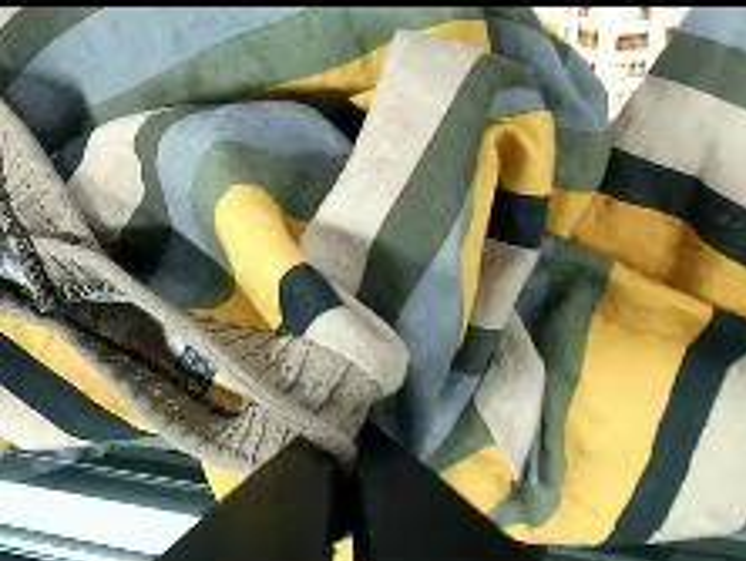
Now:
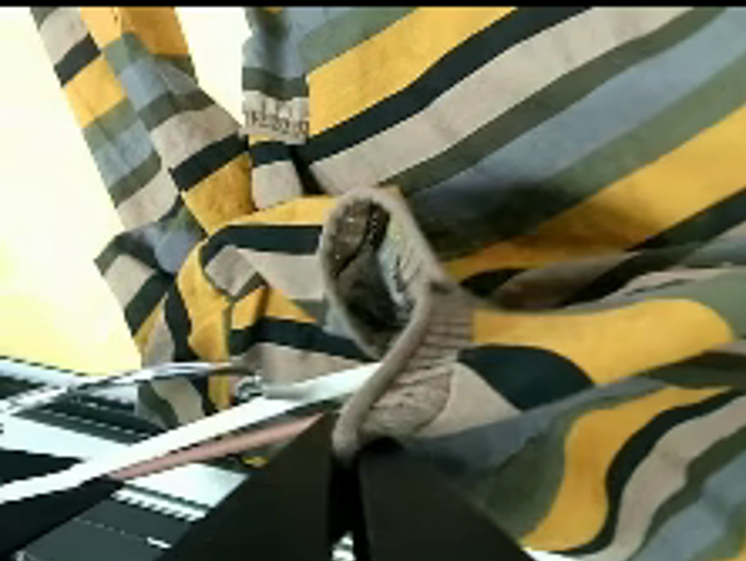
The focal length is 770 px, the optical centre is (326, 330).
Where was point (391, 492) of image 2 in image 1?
on the gripper
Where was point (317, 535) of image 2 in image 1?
on the gripper
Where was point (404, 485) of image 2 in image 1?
on the gripper
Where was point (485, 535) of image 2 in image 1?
on the gripper
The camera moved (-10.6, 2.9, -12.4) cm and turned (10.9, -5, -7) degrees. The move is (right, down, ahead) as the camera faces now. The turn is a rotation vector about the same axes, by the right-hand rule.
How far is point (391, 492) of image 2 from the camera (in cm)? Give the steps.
Same point in image 1: it moves with the camera, so can't triangulate
Depth ≈ 14.9 cm
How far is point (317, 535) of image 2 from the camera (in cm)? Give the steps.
Same point in image 1: it moves with the camera, so can't triangulate
Depth ≈ 12.9 cm
